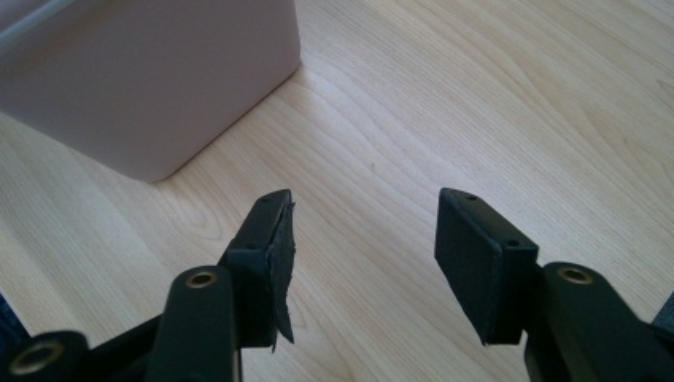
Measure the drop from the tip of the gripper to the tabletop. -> 107 millimeters
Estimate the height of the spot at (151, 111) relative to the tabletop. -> 61 millimeters
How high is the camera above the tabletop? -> 217 millimeters
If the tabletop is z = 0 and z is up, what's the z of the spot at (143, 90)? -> 76 millimeters
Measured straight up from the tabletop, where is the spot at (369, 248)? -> 0 millimeters
